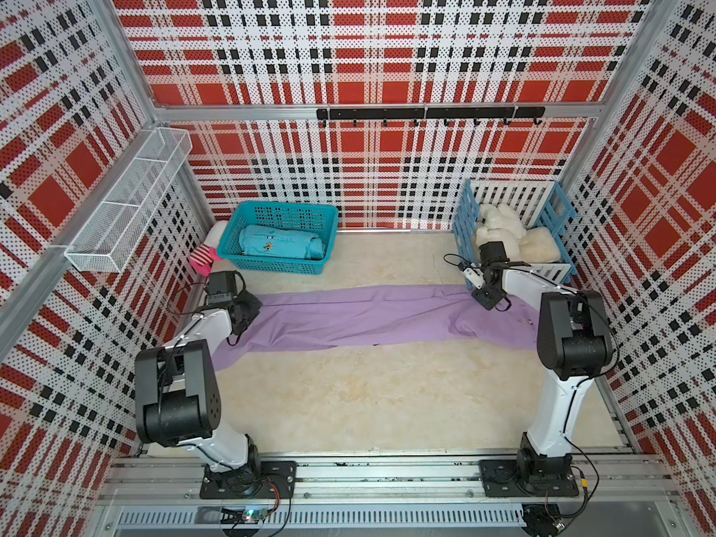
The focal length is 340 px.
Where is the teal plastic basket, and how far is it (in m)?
(259, 237), 1.100 m
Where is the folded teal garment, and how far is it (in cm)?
(259, 239), 109.8 cm
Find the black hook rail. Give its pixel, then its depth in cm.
(508, 113), 90.6 cm
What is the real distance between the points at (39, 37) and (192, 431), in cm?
73.5
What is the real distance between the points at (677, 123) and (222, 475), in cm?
115.5
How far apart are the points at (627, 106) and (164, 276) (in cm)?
131.5
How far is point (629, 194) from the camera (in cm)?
85.7
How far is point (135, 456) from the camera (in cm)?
82.4
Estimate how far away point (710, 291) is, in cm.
66.2
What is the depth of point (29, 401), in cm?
58.7
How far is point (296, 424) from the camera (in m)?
0.829
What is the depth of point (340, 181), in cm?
114.1
